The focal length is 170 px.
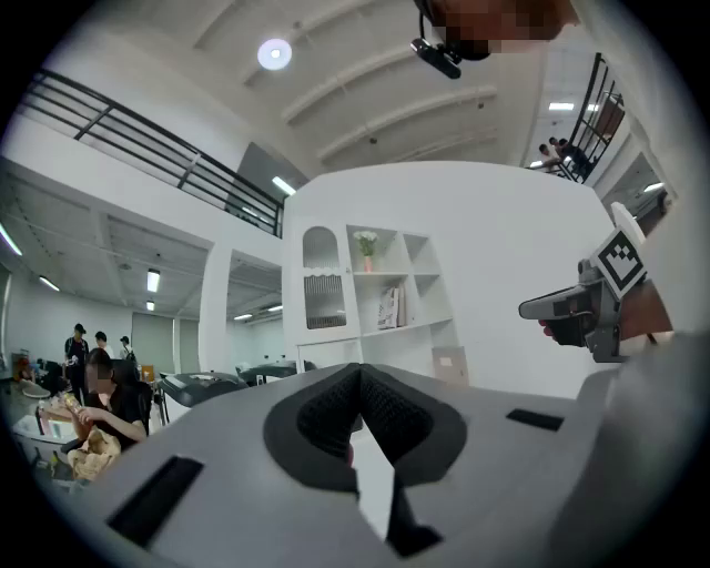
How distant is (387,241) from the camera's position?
1.199 meters

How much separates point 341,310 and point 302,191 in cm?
262.4

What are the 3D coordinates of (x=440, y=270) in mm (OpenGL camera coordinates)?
(607, 76, -1148)

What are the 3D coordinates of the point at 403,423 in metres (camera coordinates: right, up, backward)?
(0.022, -0.068, -0.064)

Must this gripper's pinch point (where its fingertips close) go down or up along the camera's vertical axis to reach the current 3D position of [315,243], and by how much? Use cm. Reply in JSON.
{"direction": "up", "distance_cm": 24.5}

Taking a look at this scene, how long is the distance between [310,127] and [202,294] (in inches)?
189.93

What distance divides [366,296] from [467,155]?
15.869ft

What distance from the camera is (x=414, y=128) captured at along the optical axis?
11.286 ft

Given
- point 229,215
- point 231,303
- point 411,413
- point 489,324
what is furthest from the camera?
point 231,303

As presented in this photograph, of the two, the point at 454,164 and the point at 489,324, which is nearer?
the point at 489,324

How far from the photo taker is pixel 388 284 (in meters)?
1.142

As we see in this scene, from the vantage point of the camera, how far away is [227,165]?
79.04 inches

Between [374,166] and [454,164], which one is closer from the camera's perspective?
[454,164]

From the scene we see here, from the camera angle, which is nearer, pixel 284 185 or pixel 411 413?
pixel 411 413

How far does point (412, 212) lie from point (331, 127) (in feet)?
14.189

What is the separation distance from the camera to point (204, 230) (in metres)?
1.402

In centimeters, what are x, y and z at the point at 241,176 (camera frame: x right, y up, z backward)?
(-185.5, 165.8, -210.9)

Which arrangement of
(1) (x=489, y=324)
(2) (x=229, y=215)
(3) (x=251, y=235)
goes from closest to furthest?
(1) (x=489, y=324), (2) (x=229, y=215), (3) (x=251, y=235)

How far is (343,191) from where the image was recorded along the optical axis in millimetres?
2109

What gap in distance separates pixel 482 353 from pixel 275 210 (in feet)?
11.212

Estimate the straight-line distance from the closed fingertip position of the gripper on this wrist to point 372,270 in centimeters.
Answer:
90.8

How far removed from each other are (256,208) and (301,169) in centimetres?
204.9

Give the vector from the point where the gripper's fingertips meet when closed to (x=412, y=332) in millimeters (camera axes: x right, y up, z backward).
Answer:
(429, -362, -1169)

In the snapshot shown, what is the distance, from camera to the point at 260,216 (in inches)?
99.63

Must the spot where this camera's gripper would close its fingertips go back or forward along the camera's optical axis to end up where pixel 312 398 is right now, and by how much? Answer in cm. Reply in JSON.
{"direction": "back", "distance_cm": 4.3}

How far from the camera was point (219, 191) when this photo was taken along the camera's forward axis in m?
1.771

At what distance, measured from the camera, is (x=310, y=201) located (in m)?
2.389
